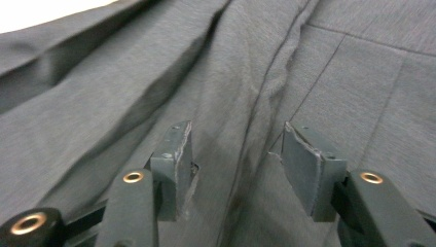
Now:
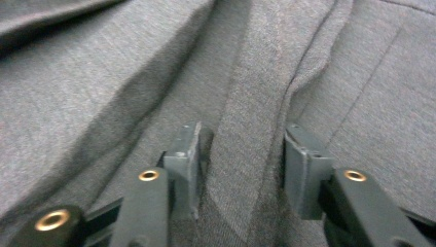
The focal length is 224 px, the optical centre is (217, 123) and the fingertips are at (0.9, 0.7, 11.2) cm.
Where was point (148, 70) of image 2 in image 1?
[162, 78]
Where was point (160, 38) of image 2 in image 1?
[170, 57]
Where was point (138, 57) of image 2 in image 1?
[155, 69]
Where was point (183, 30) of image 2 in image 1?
[186, 52]
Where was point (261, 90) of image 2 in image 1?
[236, 91]
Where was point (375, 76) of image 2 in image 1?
[320, 81]
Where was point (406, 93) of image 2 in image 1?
[340, 91]
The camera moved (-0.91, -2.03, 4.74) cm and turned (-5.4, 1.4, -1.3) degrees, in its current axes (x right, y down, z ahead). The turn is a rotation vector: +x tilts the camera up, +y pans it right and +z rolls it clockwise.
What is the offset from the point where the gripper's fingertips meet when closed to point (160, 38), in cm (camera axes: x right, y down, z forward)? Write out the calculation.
Match in image 1: (170, 57)
Lens distortion: small
Without the rotation = (170, 57) rotated by (5.4, -1.4, 1.3) degrees = (164, 32)
Shift in y = 32 − 38 = -6 px, too small to triangulate
Depth by eye ≈ 11.7 cm
Right of the camera = (x − centre x) × depth / focal length = (160 − 217) × 11.7 / 224 = -3.0 cm
Down from the camera = (y − centre y) × depth / focal length = (38 − 123) × 11.7 / 224 = -4.4 cm
From the fingertips = (right, down, depth) − fingertips = (-3.0, -4.4, 11.7) − (0.9, 0.7, 11.2) = (-3.9, -5.1, 0.5) cm
Would the fingertips close on that exact spot? no
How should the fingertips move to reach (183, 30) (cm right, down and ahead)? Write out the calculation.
Match in image 1: (186, 52)
Lens distortion: small
Without the rotation = (186, 52) rotated by (5.4, -1.4, 1.3) degrees = (181, 27)
Shift in y = 27 − 30 = -3 px, too small to triangulate
Depth by eye ≈ 12.2 cm
Right of the camera = (x − centre x) × depth / focal length = (183 − 217) × 12.2 / 224 = -1.9 cm
Down from the camera = (y − centre y) × depth / focal length = (30 − 123) × 12.2 / 224 = -5.1 cm
From the fingertips = (right, down, depth) − fingertips = (-1.9, -5.1, 12.2) − (0.9, 0.7, 11.2) = (-2.8, -5.8, 1.0) cm
Would the fingertips close on that exact spot? no
